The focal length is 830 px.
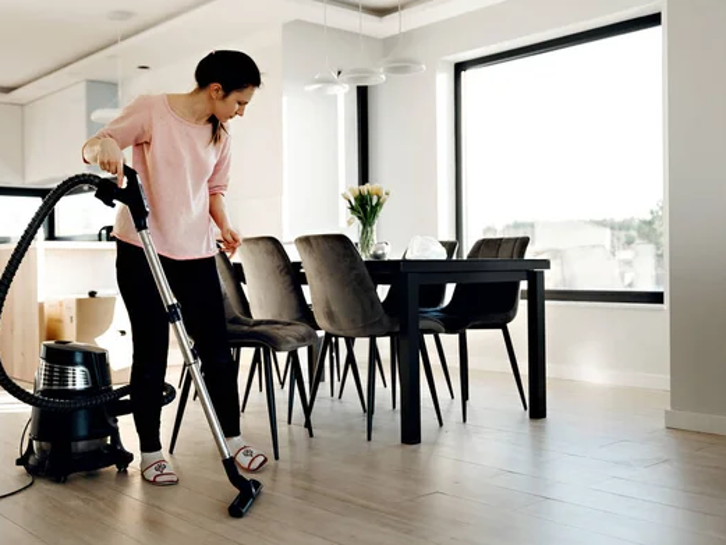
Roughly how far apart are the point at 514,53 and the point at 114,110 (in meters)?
2.78

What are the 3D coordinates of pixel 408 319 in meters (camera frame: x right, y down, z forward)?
(0.18, 0.18, 3.18)

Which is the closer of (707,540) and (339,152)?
(707,540)

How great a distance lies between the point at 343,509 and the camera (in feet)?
7.51

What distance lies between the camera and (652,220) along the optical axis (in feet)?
15.8

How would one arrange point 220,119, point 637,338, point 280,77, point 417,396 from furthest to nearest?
1. point 280,77
2. point 637,338
3. point 417,396
4. point 220,119

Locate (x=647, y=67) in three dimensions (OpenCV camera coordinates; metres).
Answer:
(1.66, -1.19, 4.84)

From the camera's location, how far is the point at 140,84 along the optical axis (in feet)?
23.5

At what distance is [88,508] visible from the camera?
233 cm

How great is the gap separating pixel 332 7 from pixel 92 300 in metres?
2.45

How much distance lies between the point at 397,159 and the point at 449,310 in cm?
220

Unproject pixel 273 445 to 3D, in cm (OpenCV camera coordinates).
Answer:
(-32, 61, 292)

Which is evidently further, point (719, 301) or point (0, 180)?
point (0, 180)

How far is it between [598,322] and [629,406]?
1.02m

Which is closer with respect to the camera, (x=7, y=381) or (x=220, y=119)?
(x=7, y=381)

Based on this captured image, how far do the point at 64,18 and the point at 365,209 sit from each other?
3.16 m

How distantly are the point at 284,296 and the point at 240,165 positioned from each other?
274cm

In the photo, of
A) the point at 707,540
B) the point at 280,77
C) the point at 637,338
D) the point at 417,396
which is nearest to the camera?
the point at 707,540

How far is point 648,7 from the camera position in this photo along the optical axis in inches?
185

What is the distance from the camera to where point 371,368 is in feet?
10.7

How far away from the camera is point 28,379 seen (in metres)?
5.01

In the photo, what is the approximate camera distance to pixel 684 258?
340 cm

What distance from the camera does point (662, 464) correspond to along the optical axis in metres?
2.79
